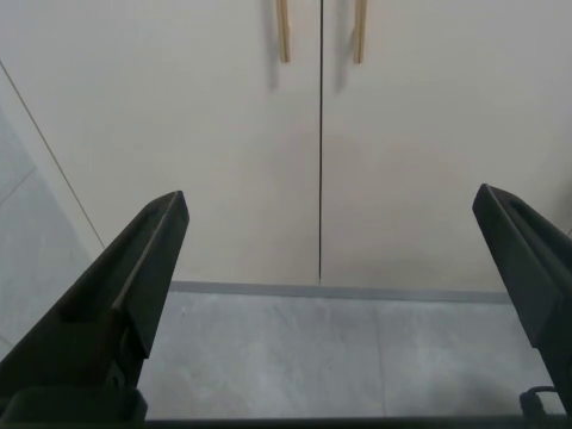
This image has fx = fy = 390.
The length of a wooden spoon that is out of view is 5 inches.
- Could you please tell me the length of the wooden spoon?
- 5 inches
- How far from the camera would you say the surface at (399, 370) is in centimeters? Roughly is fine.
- 71 cm
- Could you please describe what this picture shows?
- It shows a pair of pale cabinet doors with slim tan handles above a grey floor, with dark gripper fingers at the left and right edges.
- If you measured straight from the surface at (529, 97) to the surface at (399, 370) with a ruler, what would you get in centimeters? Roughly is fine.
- 51 cm
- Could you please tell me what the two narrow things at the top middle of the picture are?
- They look like a pair of door handles.
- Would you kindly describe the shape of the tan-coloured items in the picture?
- They are long, thin, straight bars.
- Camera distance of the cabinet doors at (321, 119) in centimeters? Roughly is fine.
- 49 cm
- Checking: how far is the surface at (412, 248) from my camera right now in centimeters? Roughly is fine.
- 63 cm
